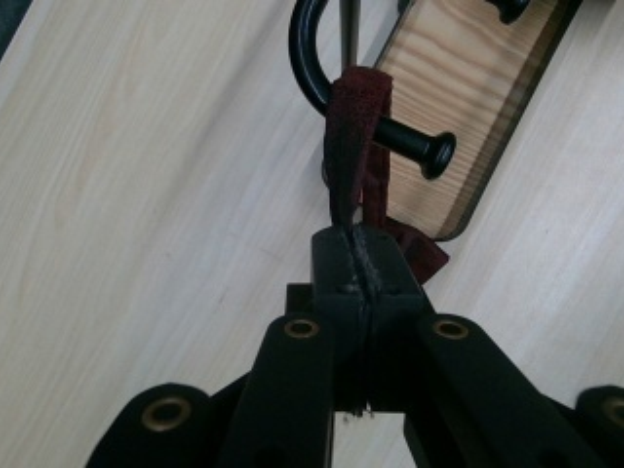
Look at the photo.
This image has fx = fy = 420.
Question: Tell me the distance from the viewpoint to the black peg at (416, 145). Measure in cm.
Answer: The black peg at (416, 145) sits about 9.0 cm away.

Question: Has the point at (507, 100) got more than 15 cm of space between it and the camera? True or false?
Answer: true

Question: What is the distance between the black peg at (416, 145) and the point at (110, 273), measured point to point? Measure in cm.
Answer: Close to 29.0 cm.

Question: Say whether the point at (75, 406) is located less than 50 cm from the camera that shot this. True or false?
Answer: true

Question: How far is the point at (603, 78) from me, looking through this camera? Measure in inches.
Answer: I'd say 11.1 in.

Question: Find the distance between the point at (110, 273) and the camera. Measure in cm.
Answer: Close to 31.7 cm.

